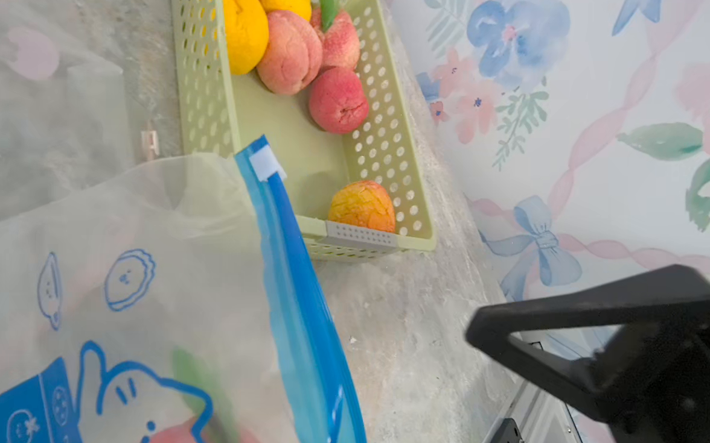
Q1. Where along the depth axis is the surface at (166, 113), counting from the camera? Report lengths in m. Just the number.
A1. 0.304

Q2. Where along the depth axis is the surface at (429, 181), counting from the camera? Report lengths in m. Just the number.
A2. 0.596

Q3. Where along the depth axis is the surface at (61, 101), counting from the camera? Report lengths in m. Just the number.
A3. 0.233

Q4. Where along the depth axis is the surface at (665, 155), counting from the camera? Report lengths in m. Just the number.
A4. 0.573

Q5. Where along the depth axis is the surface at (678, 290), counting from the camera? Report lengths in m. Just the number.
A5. 0.137

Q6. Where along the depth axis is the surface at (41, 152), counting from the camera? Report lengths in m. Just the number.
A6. 0.230

